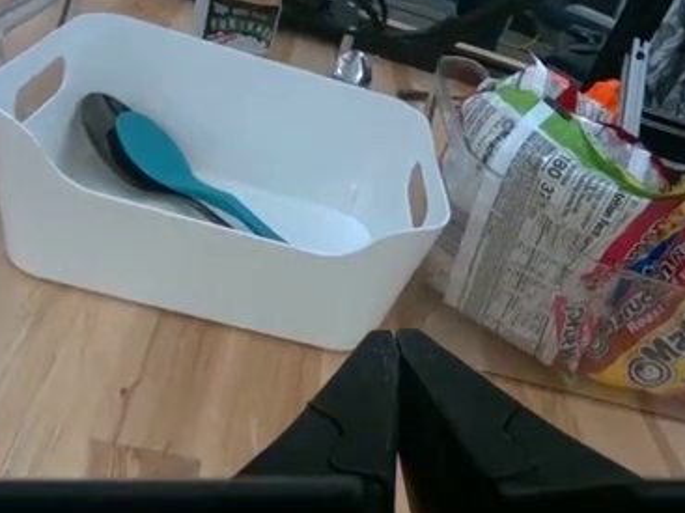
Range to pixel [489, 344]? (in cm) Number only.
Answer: 33.2
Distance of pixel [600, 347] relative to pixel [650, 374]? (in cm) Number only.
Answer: 3.2
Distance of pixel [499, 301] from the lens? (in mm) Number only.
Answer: 307
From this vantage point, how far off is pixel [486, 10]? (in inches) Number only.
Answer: 27.6
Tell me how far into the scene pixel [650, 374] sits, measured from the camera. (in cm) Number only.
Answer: 31.2
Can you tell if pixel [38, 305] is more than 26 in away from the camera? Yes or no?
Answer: No.
